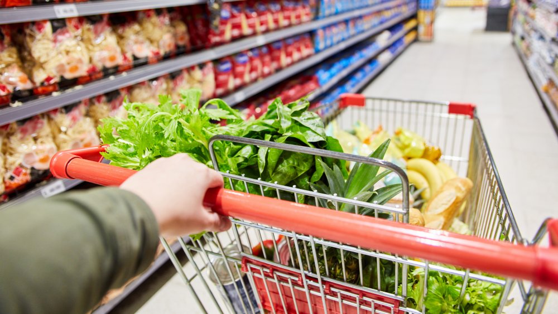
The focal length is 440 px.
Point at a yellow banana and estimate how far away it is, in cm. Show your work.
Location: (426, 172)
Edge pixels: (411, 158), (440, 186)
Size in the image = √((440 - 411)² + (186 - 158)²) = 40 px
Physical size ≈ 11.2 cm
Depth = focal length · physical size / size in the image = 440 · 11.2 / 40 = 123.2 cm
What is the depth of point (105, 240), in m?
0.519
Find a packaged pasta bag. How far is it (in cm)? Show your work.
Location: (28, 152)
Edge pixels: (12, 191), (40, 115)
Size in the image = √((40 - 12)² + (191 - 115)²) = 81 px
Physical size ≈ 21.3 cm
Depth = focal length · physical size / size in the image = 440 · 21.3 / 81 = 115.7 cm
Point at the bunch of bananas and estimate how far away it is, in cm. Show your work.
Location: (428, 175)
Edge pixels: (407, 172), (456, 177)
Size in the image = √((456 - 407)² + (177 - 172)²) = 49 px
Physical size ≈ 13.8 cm
Depth = focal length · physical size / size in the image = 440 · 13.8 / 49 = 123.9 cm
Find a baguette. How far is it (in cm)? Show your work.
Location: (447, 203)
Edge pixels: (428, 227), (466, 178)
Size in the image = √((466 - 428)² + (227 - 178)²) = 62 px
Physical size ≈ 14.4 cm
Depth = focal length · physical size / size in the image = 440 · 14.4 / 62 = 102.2 cm
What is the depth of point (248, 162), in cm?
81.8
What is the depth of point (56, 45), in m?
1.199
